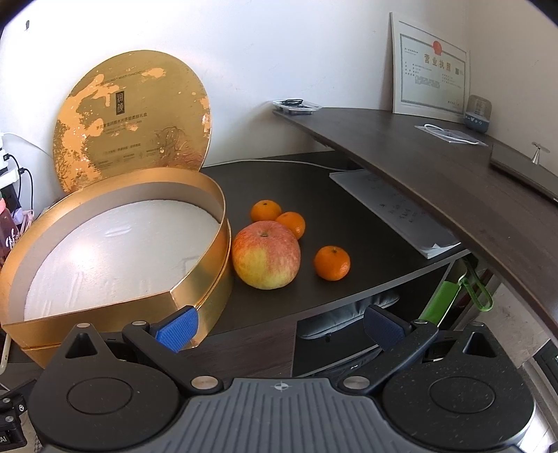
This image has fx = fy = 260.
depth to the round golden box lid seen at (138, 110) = 15.3 inches
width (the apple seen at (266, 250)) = 3.0 inches
